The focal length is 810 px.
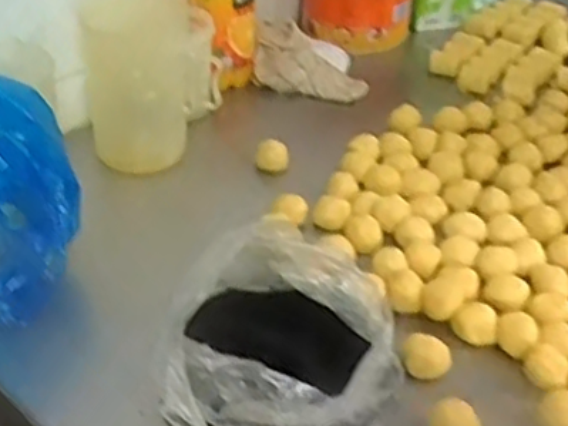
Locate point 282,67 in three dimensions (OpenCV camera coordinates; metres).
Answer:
(-0.003, -0.210, 1.173)

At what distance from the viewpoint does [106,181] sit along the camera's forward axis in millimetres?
1023

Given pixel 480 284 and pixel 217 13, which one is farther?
pixel 217 13

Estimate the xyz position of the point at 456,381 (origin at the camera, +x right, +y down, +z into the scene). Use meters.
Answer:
(0.151, 0.149, 0.747)

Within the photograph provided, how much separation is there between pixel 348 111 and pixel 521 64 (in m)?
0.28

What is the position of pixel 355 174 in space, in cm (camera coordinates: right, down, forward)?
(8.5, -4.7, 100.0)

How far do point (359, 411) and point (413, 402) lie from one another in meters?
0.06

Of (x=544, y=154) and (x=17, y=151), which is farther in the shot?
(x=544, y=154)

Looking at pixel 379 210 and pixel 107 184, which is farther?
pixel 107 184

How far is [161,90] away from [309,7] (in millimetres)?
458

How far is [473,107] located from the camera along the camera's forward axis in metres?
1.12

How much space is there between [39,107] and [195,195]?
0.30m

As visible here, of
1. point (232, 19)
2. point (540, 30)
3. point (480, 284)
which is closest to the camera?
point (480, 284)

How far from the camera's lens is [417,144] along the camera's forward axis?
1061 millimetres

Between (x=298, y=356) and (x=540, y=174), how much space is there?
1.322ft

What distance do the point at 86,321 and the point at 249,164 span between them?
326mm

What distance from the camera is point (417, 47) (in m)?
1.25

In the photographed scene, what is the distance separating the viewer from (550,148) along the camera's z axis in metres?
1.06

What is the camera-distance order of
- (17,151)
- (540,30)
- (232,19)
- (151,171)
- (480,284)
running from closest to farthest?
(17,151)
(480,284)
(151,171)
(232,19)
(540,30)

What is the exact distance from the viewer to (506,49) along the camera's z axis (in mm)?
1262

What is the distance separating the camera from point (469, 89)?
1.21 metres

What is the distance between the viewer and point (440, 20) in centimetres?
133.1

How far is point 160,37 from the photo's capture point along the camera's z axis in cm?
89.9
